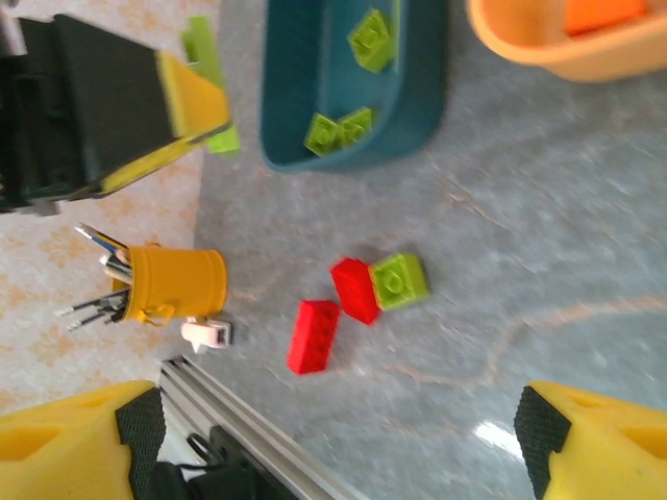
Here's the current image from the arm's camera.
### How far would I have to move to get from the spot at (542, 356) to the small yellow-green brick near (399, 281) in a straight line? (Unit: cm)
The spot at (542, 356) and the small yellow-green brick near (399, 281) are 10.1cm apart.

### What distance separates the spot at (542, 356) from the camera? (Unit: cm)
The estimated depth of the spot at (542, 356) from the camera is 23.2cm.

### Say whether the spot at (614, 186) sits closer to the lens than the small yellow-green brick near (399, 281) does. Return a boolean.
true

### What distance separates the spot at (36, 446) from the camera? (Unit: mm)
The depth of the spot at (36, 446) is 69mm.

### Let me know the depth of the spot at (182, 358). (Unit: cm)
The spot at (182, 358) sits 66.4cm from the camera.

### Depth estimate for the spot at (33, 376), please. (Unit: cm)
The spot at (33, 376) lies at roughly 56.6cm from the camera.

